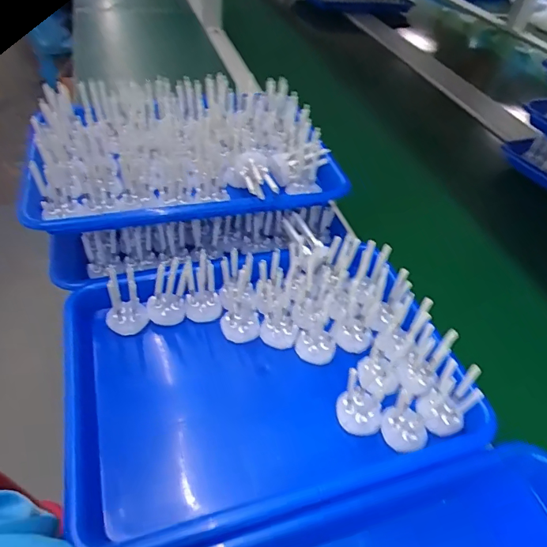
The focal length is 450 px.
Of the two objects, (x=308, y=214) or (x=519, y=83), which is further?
(x=519, y=83)

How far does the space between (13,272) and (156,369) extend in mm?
1478

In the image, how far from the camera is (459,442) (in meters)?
0.359

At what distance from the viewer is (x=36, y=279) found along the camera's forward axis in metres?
1.630

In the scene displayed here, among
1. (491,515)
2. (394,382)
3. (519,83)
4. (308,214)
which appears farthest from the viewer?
(519,83)

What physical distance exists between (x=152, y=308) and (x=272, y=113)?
0.297 m

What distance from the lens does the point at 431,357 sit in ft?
1.298

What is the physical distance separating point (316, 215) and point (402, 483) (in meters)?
0.293

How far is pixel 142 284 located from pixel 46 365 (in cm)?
158.1

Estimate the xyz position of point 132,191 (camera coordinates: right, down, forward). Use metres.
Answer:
(-0.144, -0.084, 0.460)

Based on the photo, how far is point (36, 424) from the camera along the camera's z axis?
181.1 cm

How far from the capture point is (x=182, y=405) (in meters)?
0.396

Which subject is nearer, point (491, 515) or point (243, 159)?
point (491, 515)

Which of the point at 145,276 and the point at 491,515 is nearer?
the point at 491,515

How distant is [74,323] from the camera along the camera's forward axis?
0.422 m

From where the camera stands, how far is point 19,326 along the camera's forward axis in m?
1.745

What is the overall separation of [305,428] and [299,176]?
26.4 centimetres

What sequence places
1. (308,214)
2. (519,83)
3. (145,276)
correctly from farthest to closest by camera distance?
(519,83)
(308,214)
(145,276)

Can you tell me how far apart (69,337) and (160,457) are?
5.65 inches

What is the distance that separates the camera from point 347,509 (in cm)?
32.1

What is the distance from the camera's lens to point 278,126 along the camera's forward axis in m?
0.559

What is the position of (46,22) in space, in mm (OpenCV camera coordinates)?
(-790, -873, 1562)

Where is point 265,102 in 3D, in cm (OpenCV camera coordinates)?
(-1.0, -21.4, 56.1)
